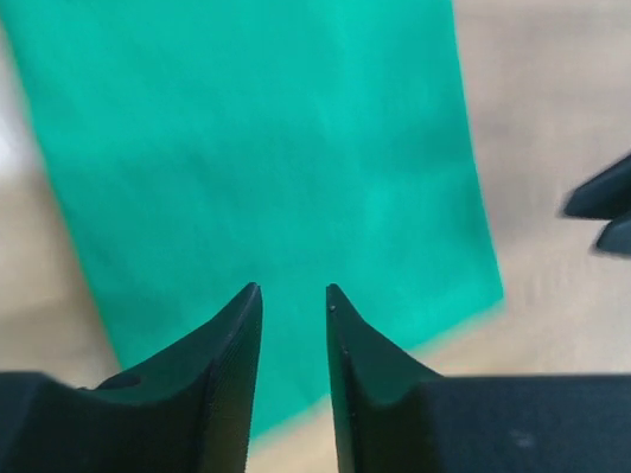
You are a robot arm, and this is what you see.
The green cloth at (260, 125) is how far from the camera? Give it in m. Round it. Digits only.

0.22

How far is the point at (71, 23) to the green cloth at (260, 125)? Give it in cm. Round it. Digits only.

8

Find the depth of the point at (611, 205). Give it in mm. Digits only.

195

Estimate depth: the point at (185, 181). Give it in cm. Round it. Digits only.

20

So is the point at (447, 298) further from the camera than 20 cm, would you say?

Yes

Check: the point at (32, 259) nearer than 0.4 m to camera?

Yes

